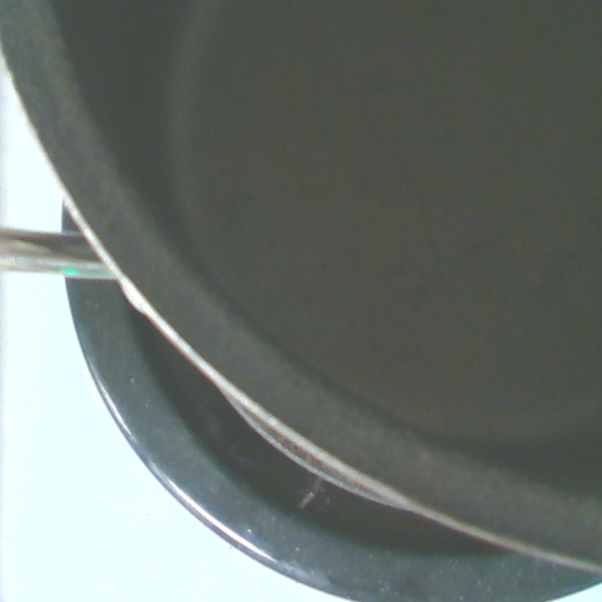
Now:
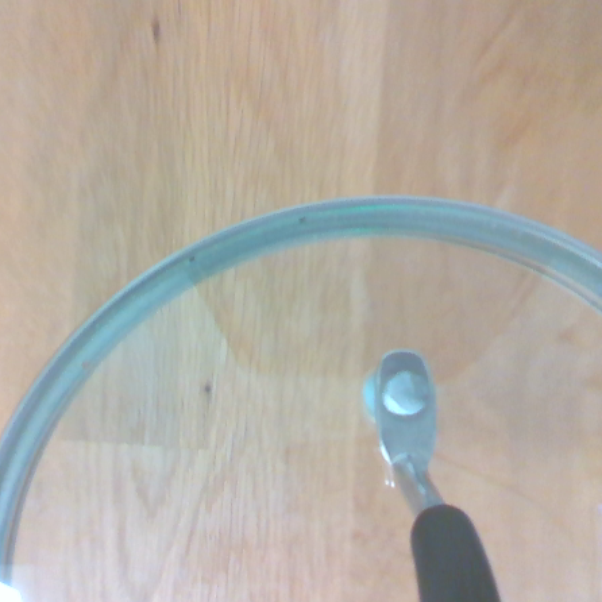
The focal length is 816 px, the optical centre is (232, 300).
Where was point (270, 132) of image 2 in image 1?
out of view
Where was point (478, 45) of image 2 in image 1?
out of view
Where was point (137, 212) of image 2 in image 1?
out of view
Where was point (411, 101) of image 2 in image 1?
out of view
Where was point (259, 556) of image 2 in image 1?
out of view
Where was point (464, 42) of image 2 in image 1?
out of view
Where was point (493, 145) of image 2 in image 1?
out of view
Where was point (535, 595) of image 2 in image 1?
out of view
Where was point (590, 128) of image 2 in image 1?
out of view
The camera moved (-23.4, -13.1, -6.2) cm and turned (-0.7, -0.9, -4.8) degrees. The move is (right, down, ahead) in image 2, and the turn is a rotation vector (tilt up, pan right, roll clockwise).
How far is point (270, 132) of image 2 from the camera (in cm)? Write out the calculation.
Same point in image 1: out of view, so can't triangulate
Depth by eye ≈ 26.4 cm
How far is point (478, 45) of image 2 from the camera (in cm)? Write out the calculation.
Same point in image 1: out of view, so can't triangulate
Depth by eye ≈ 26.8 cm
